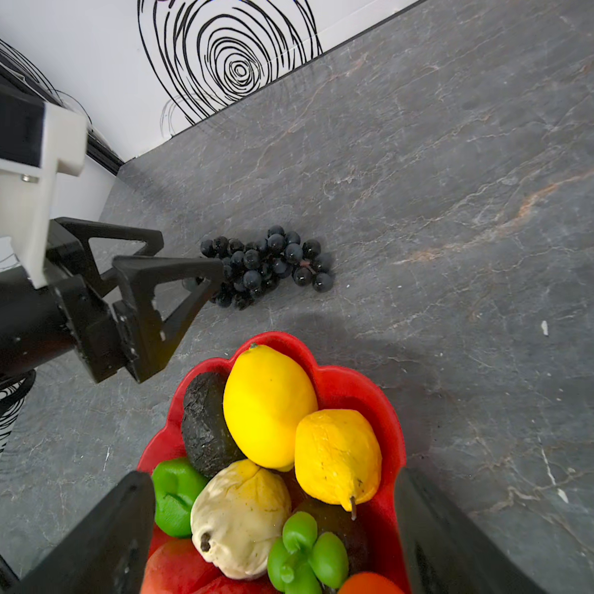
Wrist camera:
Along the gripper's forward direction, how far do the fingertips have left to the dark avocado seen at 212,448 in m? Return JSON.
Answer: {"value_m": 0.119}
Along the gripper's forward direction, how far do the fingertips have left to the lemon seen at 268,390 in m? Return JSON.
Answer: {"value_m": 0.116}
How far does the lemon seen at 268,390 sit to either side of the jaws in m? Return JSON. Use signs: + is left.
Answer: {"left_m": 0.005}
How far left/right must the TCP travel to sit in line with the dark avocado seen at 212,448 in m? Return JSON. Positive means left.
Answer: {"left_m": 0.049}
